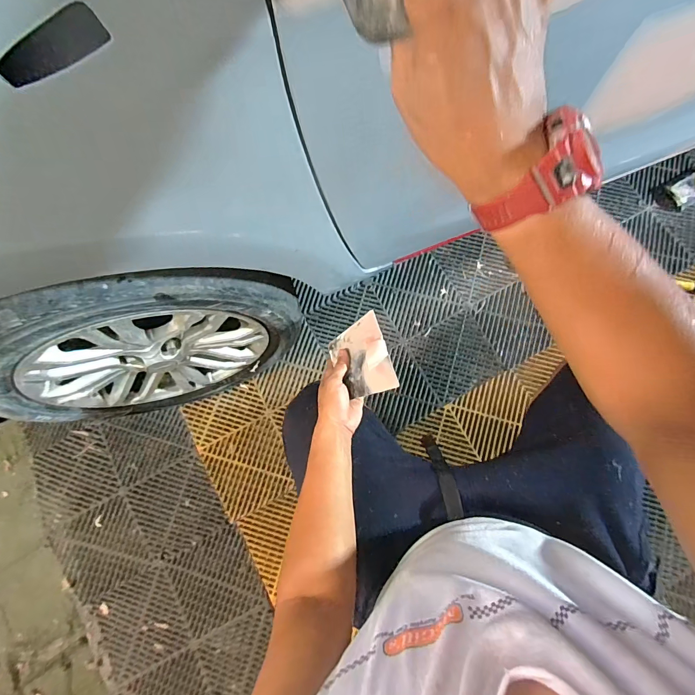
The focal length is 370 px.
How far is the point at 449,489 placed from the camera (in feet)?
1.821

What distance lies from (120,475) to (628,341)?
1.076 m

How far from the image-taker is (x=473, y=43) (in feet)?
0.634

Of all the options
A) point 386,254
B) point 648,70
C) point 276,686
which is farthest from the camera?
point 386,254

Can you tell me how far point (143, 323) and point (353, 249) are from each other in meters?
0.365

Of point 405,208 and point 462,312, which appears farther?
point 462,312

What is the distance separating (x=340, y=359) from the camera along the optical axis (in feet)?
2.022

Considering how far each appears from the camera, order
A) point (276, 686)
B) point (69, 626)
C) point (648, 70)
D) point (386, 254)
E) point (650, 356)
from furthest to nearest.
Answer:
1. point (69, 626)
2. point (386, 254)
3. point (648, 70)
4. point (276, 686)
5. point (650, 356)

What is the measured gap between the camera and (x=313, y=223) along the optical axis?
46.9 centimetres

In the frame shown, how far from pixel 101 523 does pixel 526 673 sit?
101.6 centimetres

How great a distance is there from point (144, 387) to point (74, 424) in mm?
321

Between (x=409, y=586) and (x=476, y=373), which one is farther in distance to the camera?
(x=476, y=373)

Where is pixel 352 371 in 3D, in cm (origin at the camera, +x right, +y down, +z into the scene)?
(1.0, 4.1, 61.1)

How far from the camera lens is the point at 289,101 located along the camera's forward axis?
32.4 cm

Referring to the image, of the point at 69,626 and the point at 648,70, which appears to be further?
the point at 69,626

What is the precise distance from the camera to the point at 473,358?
3.189 ft

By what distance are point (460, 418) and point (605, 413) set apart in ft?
2.202

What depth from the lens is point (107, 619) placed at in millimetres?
872

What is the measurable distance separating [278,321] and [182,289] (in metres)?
0.209

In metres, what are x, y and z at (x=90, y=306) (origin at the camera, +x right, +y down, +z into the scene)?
(-0.317, -0.049, 0.476)

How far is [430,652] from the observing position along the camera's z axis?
0.857ft

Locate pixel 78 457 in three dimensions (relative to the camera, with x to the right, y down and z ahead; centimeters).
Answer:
(-67.8, 28.0, 95.9)

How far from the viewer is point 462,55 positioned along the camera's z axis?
0.196 m
